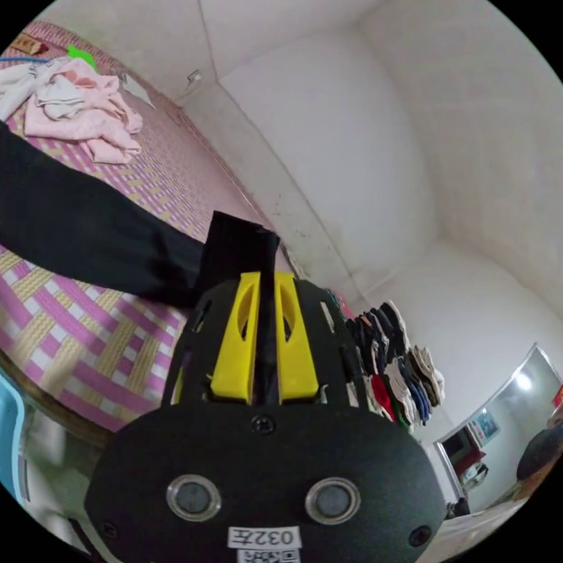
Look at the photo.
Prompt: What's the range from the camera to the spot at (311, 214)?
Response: about 194.7 cm

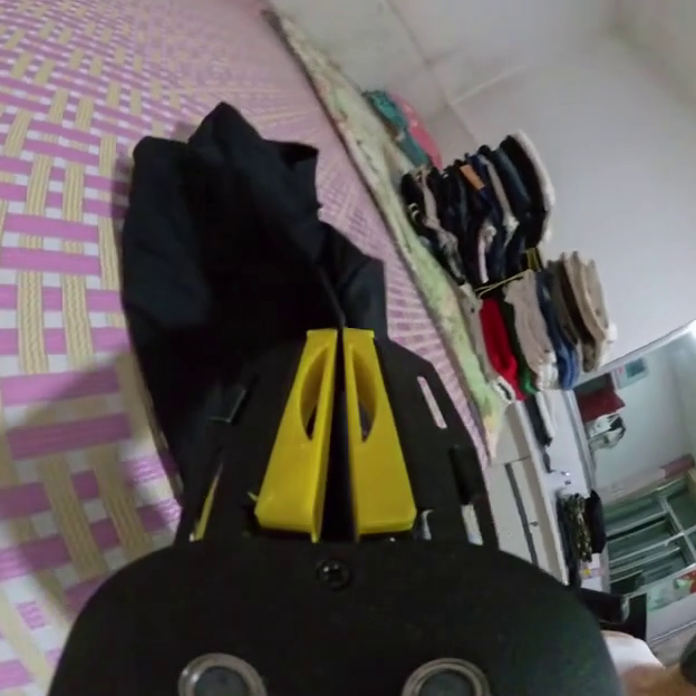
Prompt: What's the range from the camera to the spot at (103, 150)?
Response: about 17.1 cm

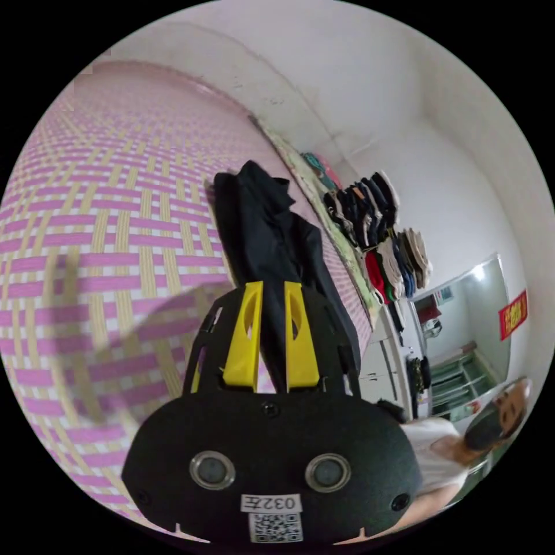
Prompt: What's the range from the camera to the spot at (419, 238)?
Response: about 62.3 cm

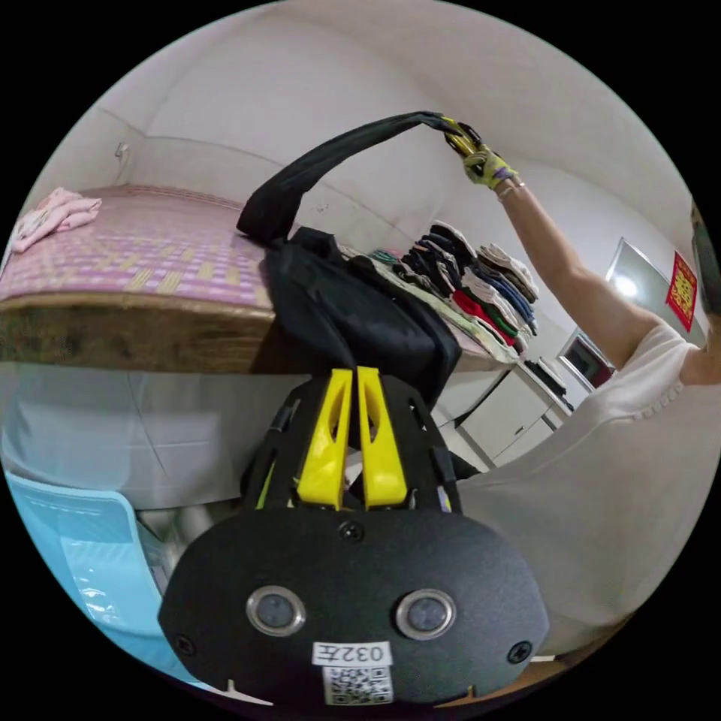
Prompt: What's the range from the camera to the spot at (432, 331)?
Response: about 35.1 cm

